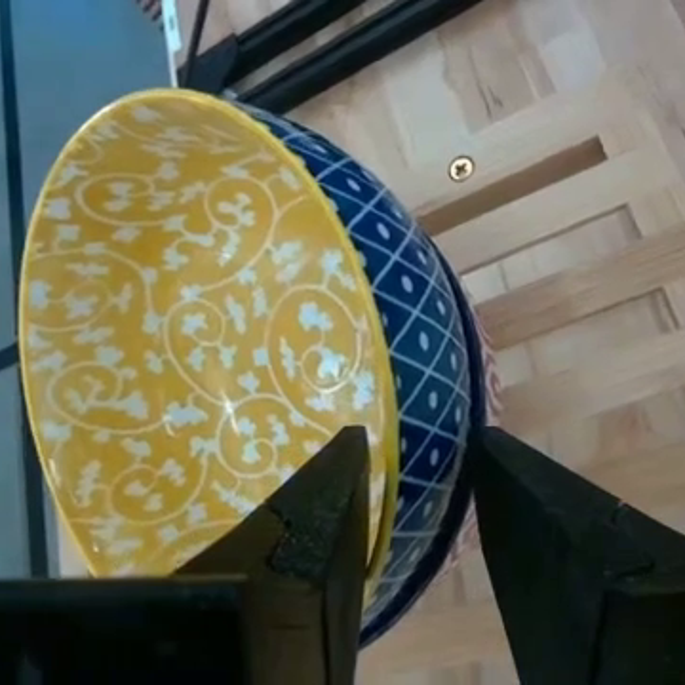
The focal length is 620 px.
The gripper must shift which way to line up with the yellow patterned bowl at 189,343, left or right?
Confirmed: left.
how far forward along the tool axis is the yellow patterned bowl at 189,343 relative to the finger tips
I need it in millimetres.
Still 77 millimetres.
